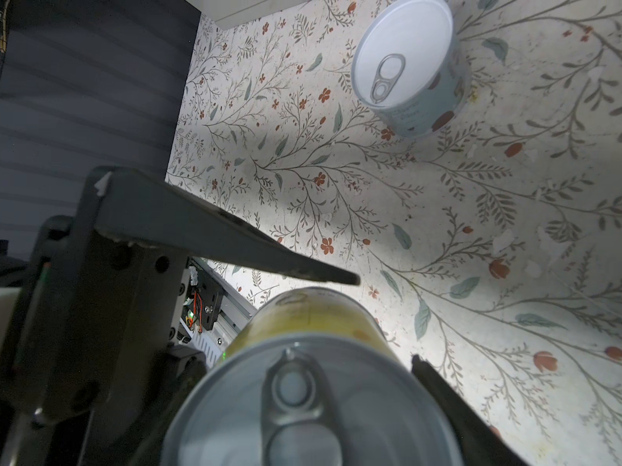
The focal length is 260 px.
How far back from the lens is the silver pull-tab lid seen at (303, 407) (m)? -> 0.064 metres
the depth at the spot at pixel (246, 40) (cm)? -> 44.1 centimetres
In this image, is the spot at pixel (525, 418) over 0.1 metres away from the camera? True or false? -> True
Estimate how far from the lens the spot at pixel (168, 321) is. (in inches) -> 4.8 inches
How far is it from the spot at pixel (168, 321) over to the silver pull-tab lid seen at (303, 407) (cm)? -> 8.7 centimetres
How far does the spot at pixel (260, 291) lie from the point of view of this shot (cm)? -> 35.4 centimetres
